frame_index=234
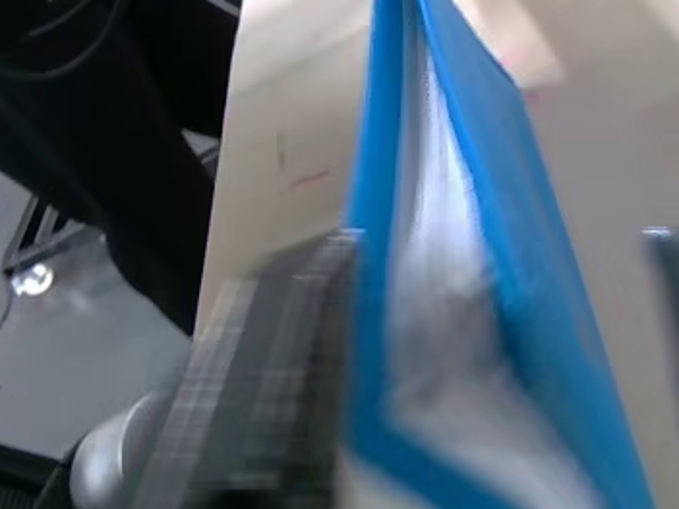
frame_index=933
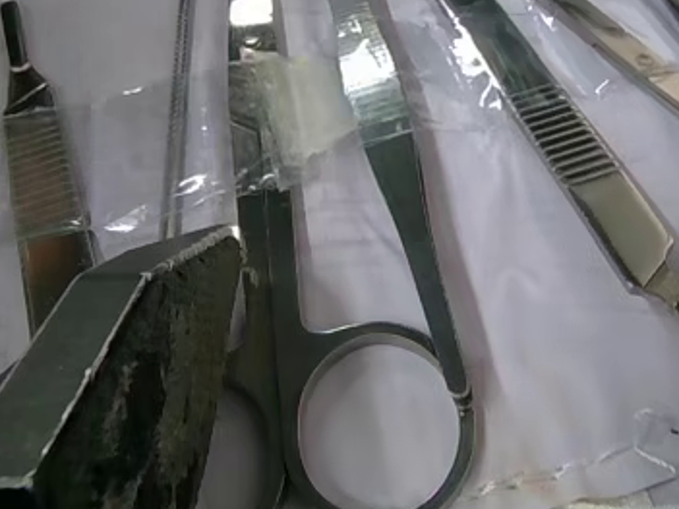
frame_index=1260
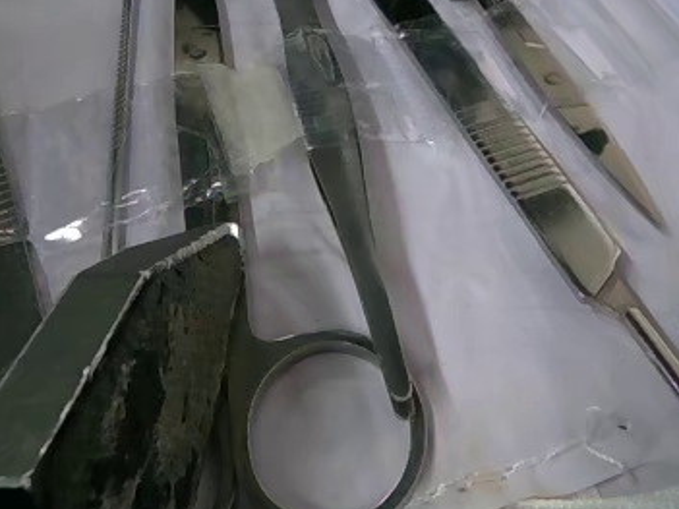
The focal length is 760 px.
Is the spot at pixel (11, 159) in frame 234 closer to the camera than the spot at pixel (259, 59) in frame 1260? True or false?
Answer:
false
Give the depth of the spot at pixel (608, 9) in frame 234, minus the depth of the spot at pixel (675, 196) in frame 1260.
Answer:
13.8 cm
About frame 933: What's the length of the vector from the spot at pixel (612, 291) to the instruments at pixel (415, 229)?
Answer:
about 2.9 cm
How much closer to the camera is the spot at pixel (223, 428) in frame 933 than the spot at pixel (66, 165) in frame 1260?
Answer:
3.0 cm
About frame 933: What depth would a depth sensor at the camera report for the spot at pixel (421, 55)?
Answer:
about 13.2 cm
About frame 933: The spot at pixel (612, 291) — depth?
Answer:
about 10.0 cm
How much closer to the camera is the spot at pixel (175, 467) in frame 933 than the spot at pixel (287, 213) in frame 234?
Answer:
20.4 cm
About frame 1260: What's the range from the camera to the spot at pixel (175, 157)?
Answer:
about 12.5 cm
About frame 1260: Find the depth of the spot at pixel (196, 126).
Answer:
about 12.9 cm
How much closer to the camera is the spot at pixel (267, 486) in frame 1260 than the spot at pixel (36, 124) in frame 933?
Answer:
3.8 cm
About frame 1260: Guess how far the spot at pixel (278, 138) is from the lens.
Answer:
about 12.5 cm
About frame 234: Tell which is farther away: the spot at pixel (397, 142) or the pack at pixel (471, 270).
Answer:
the spot at pixel (397, 142)
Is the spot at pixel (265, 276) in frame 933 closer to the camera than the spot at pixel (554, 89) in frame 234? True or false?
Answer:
true
